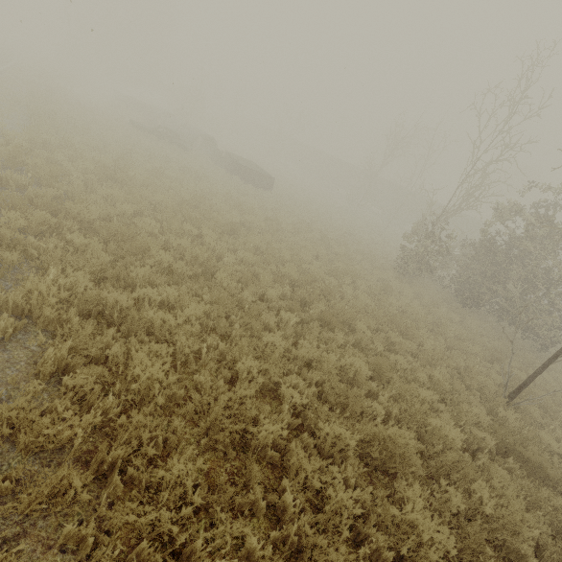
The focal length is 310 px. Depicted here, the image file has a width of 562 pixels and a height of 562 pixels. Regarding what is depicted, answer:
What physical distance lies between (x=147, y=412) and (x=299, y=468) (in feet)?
6.82

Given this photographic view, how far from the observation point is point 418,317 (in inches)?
445

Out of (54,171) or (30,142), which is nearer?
(54,171)

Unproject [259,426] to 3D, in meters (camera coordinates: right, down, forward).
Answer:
(-0.32, 2.15, 4.58)

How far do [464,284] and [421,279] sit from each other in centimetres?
229

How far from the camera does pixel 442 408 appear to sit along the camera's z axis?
710 centimetres

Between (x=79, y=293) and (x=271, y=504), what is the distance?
4.42 metres

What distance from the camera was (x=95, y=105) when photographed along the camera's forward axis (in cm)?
2547

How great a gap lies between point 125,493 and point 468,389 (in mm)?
8959

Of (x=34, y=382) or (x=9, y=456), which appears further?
(x=34, y=382)

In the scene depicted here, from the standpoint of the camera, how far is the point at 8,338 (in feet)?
13.2

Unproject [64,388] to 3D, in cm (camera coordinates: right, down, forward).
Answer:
(-264, 131, 370)

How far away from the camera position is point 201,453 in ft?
13.5

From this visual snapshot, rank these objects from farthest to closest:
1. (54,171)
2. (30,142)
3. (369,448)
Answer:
(30,142), (54,171), (369,448)

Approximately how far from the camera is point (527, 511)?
18.3 feet

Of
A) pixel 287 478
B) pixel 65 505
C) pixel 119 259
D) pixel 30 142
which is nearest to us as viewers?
pixel 65 505

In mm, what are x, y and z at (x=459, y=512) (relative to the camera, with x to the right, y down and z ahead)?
(2767, 3584, 4865)

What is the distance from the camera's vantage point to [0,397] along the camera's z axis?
3.45m

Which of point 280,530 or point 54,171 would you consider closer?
point 280,530

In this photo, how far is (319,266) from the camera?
41.3ft

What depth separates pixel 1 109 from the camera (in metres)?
13.0

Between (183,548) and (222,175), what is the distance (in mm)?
21977

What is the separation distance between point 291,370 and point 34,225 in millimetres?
6063
